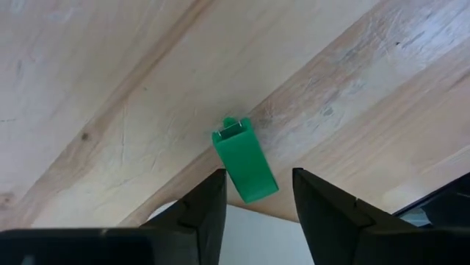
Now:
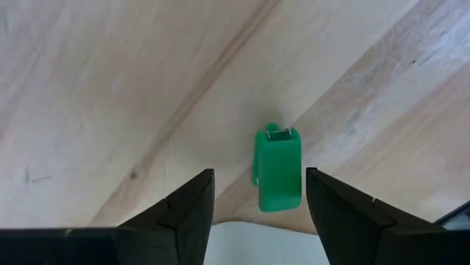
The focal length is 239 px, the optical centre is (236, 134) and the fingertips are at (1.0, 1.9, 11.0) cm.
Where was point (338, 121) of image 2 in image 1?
[316, 99]
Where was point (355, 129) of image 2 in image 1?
[331, 109]
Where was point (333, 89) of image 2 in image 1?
[314, 61]
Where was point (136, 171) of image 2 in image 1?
[89, 132]
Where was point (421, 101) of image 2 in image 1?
[401, 86]
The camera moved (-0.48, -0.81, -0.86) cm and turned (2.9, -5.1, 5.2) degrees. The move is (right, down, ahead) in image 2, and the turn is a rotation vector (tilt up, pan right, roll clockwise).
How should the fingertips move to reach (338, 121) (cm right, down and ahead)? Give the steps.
In image 1: (316, 99)
Lens distortion: small
Corrected for the turn = (316, 99) rotated by (-2.9, 5.1, -5.2) degrees = (337, 102)
Shift in y = 102 - 121 = -19 px
Pixels from centre = 102 - 134 = -32 px
Depth = (focal length * move down - pixels from centre * move ahead) / shift = (239 * (-0.81) - (-32) * (-0.86)) / (-19) = (-193.59 - 27.52) / (-19) = -221.11 / (-19) = 11.6 cm
Right of the camera = (x - centre x) * depth / focal length = (338 - 236) * 11.6 / 239 = 5.0 cm
Down from the camera = (y - centre y) * depth / focal length = (121 - 134) * 11.6 / 239 = -0.6 cm
Offset = (right, down, depth) - fingertips = (5.0, -0.6, 11.6) - (1.0, 1.9, 11.0) = (4.0, -2.5, 0.6) cm
Is that point where the fingertips would close? no
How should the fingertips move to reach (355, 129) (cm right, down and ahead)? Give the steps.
In image 1: (331, 109)
Lens distortion: small
Corrected for the turn = (331, 109) rotated by (-2.9, 5.1, -5.2) degrees = (354, 111)
Shift in y = 111 - 129 = -18 px
Pixels from centre = 111 - 134 = -23 px
Depth = (focal length * move down - pixels from centre * move ahead) / shift = (239 * (-0.81) - (-23) * (-0.86)) / (-18) = (-193.59 - 19.78) / (-18) = -213.37 / (-18) = 11.9 cm
Right of the camera = (x - centre x) * depth / focal length = (355 - 236) * 11.9 / 239 = 5.9 cm
Down from the camera = (y - centre y) * depth / focal length = (129 - 134) * 11.9 / 239 = -0.2 cm
Offset = (right, down, depth) - fingertips = (5.9, -0.2, 11.9) - (1.0, 1.9, 11.0) = (4.9, -2.1, 0.9) cm
Is that point where the fingertips would close? no
